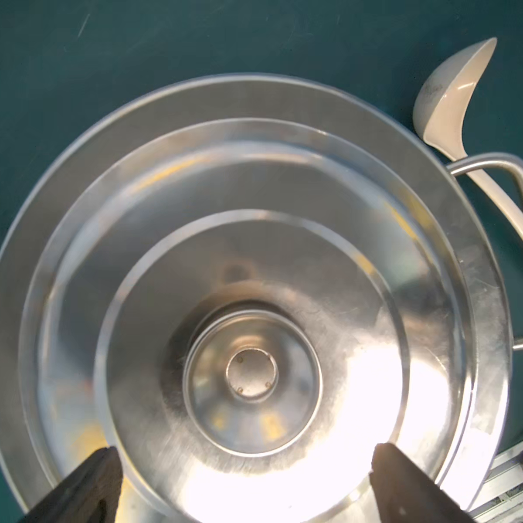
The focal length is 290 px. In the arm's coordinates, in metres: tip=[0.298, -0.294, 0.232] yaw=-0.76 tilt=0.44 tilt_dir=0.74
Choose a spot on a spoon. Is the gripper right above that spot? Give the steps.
Spoon: at (445, 93)
Spot straight below the gripper: (242, 313)
Error right in the image ≈ 0.178 m
Error up in the image ≈ 0.189 m
Image right, in the arm's axes = (cos(yaw), sin(yaw)) = (cos(-0.76), sin(-0.76)) = (0.725, -0.689)
Image up, in the arm's axes = (-sin(yaw), cos(yaw)) = (0.689, 0.725)
Move = error right × image right + error up × image up = 0.178 × (0.725, -0.689) + 0.189 × (0.689, 0.725) = (0.259, 0.014) m
Target = tip + move = (0.298, -0.294) + (0.259, 0.014) = (0.557, -0.280) m
Length of the move = √(0.259² + 0.014²) = 0.259 m
Lined up (within 0.02 m)? 0.259 ≥ 0.02, so no
